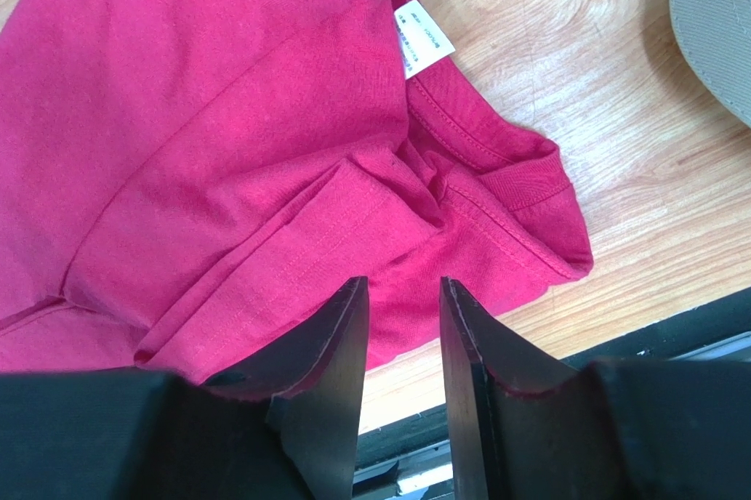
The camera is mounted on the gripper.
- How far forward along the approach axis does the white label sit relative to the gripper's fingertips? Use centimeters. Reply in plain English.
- 9.7 centimetres.
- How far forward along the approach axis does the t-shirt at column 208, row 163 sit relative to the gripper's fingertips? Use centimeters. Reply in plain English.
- 8.3 centimetres.
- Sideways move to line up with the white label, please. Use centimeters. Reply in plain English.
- About 0.9 centimetres right.
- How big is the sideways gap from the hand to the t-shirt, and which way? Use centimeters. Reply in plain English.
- Just about 9.1 centimetres left.
